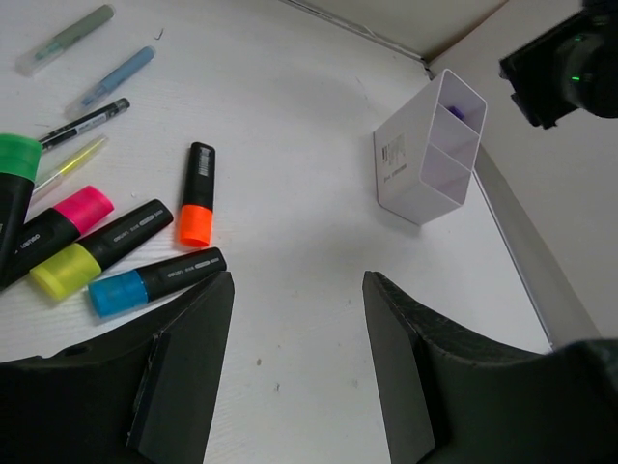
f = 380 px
1. sideways offset the black pen at <93, 120> vs gripper
Left 171 millimeters
2. How much does the wrist need to advance for the fingertips to be even with the black pen at <93, 120>?
185 millimeters
3. I need to line up with the green-capped highlighter at <20, 152>. How far sideways?
Left 186 millimeters
4. How far laterally do the gripper fingers have to travel to be aligned with the pale yellow pen at <52, 179>?
Left 181 millimeters
5. How far must you still advance to be level with the green-capped highlighter at <20, 152>?
119 millimeters
